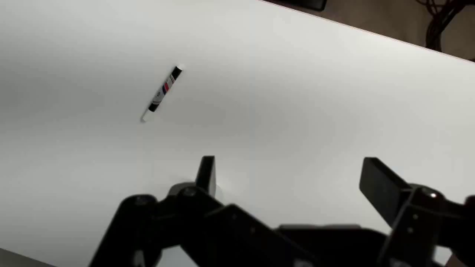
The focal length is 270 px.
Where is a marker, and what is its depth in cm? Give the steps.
Location: (167, 85)
Opposite edges: (143, 120), (180, 65)
Span in the image = sqrt((180 - 143)^2 + (120 - 65)^2) = 66 px
True span ≈ 15.2 cm
Depth = focal length * true span / span in the image = 270 * 15.2 / 66 = 62.2 cm
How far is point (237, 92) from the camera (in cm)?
57.7
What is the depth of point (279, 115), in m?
0.579
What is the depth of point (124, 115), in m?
0.618
